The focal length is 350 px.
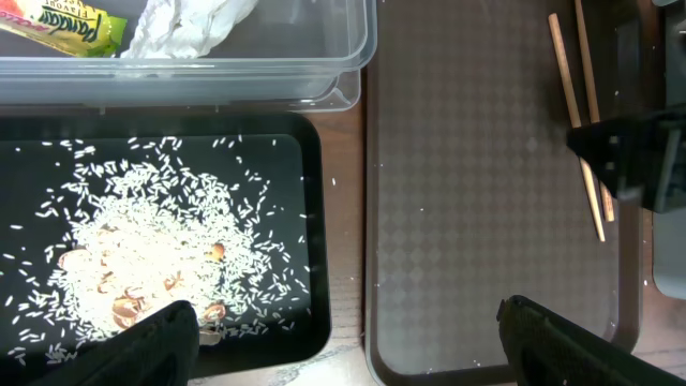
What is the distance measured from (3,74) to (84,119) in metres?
0.084

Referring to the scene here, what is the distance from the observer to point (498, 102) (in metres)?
0.341

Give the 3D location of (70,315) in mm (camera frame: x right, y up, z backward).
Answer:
(-204, -90, -255)

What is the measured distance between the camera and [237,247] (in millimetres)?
284

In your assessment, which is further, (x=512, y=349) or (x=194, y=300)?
(x=194, y=300)

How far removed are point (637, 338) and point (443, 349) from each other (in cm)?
22.3

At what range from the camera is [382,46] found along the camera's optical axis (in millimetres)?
315

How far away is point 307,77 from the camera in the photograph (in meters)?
0.216

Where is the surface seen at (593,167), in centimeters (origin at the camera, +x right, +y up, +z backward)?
(21.2, 2.2, -29.6)

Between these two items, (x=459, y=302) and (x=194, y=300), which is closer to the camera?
(x=194, y=300)

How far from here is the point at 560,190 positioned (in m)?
0.355

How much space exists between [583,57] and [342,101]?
26.7 cm

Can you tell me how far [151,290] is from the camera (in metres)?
0.268

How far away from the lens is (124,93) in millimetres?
235

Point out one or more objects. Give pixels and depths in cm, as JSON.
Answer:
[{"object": "yellow-green wrapper", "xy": [70, 25], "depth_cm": 24.4}]

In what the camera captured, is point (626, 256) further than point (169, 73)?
Yes

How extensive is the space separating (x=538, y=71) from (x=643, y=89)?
13.6 cm

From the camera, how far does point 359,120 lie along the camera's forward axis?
310mm
